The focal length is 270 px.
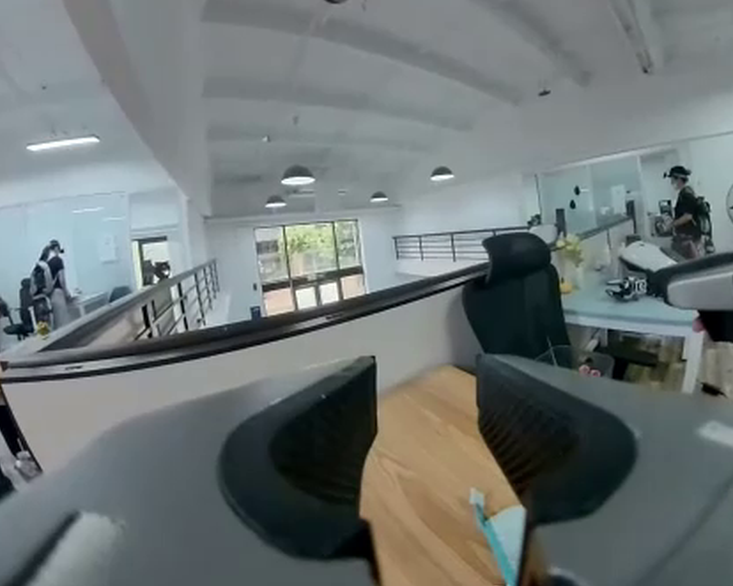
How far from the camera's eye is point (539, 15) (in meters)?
1.586

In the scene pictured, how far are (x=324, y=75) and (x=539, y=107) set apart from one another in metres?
4.110

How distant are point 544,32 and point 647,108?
2.305m

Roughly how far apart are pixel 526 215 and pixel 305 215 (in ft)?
16.735

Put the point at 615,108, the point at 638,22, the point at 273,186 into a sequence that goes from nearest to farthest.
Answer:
the point at 638,22 < the point at 615,108 < the point at 273,186

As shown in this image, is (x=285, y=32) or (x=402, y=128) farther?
(x=402, y=128)

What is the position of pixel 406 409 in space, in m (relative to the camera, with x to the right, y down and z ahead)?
(0.096, 0.315, 0.707)

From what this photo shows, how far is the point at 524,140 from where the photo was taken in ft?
13.623

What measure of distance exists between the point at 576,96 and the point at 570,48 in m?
1.255

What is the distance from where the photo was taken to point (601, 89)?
8.290 feet

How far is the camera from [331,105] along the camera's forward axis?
151.51 inches

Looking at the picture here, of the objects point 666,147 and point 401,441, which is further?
point 666,147

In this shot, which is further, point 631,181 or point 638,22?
point 631,181

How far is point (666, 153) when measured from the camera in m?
2.149

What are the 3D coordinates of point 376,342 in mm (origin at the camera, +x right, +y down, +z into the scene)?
(26, 146, 802)

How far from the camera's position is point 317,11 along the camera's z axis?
1.961m

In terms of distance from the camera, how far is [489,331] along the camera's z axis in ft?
2.805

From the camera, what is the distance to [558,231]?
4263mm

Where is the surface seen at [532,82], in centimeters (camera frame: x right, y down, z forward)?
(289.5, -376.9, 319.9)

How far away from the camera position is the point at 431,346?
2.927 ft

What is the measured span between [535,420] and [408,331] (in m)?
0.793

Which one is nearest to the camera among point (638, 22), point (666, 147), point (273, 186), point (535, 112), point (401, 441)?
point (401, 441)

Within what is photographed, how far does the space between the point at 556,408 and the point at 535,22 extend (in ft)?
13.555
